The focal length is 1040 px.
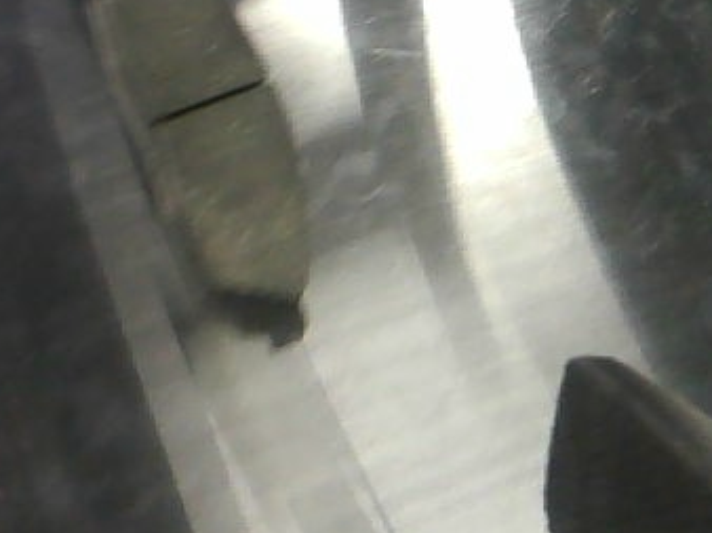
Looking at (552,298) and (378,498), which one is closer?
(378,498)

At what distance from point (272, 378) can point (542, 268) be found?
8.4 centimetres

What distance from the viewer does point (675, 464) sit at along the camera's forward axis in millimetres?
100

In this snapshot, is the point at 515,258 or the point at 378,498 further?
the point at 515,258

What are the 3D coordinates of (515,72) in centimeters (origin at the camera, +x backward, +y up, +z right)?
(-31.5, 5.8, 4.7)

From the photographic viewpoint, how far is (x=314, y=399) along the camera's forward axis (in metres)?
0.276

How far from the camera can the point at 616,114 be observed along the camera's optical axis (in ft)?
1.059

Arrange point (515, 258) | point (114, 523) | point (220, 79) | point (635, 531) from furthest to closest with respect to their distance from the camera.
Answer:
point (515, 258) → point (220, 79) → point (114, 523) → point (635, 531)

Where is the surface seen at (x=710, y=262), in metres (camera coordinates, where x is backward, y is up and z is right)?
(-0.322, 0.002, 0.101)

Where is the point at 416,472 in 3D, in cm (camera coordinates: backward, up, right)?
(-28.1, -5.3, 1.5)

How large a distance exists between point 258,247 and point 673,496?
0.181 m

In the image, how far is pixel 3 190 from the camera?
260 millimetres

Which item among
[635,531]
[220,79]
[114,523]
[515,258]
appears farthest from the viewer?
[515,258]

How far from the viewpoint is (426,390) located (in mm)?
286

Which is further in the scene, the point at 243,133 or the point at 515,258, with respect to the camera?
the point at 515,258

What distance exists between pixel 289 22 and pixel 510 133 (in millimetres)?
72

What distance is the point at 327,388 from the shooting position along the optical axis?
10.94 inches

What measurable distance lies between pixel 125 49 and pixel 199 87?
2.3 centimetres

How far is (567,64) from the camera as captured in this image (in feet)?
1.054

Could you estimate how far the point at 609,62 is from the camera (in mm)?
326

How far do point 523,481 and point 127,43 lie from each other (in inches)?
6.16

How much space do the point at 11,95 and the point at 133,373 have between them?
81 millimetres

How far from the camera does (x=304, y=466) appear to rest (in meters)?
0.272
